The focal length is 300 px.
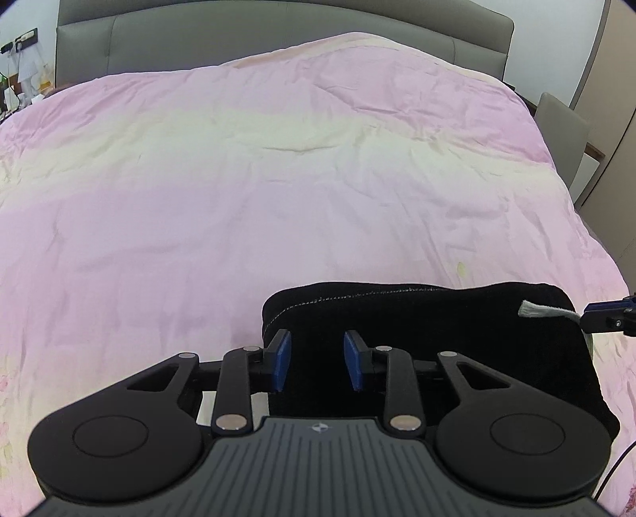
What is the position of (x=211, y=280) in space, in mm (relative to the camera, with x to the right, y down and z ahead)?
(-103, 15, 267)

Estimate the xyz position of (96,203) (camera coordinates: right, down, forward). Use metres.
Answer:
(-0.296, -0.082, 0.301)

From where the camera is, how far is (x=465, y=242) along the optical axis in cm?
36.8

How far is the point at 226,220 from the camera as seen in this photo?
0.319 m

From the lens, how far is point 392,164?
0.454 meters

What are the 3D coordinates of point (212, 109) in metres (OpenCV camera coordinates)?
(-0.206, -0.298, 0.479)

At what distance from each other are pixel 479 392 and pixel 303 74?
2.540 feet

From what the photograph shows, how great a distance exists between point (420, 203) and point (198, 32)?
87.4 cm

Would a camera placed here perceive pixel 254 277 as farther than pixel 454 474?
Yes

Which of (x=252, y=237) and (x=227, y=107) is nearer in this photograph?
(x=252, y=237)

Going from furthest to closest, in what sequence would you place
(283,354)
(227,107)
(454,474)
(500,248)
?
1. (227,107)
2. (500,248)
3. (283,354)
4. (454,474)

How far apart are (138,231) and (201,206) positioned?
0.271ft

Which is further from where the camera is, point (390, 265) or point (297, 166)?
point (297, 166)

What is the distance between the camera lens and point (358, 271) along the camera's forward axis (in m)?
0.304

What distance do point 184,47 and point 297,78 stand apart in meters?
0.445

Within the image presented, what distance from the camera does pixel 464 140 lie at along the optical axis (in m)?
0.583

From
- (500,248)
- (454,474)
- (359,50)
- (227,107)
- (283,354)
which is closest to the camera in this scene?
(454,474)

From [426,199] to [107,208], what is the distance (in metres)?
0.445

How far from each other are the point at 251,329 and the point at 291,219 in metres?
0.144

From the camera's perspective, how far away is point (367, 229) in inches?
13.65

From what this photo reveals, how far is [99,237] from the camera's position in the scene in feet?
0.889

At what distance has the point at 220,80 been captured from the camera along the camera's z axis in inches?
21.94

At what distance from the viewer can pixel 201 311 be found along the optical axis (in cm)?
24.6
